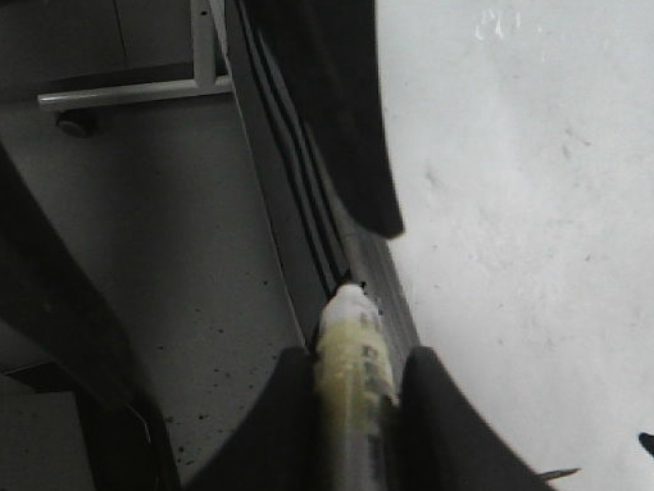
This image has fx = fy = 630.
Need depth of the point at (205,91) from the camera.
1.247m
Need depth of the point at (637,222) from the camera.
0.213m
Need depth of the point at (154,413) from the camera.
1.080m
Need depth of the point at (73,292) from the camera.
0.112m
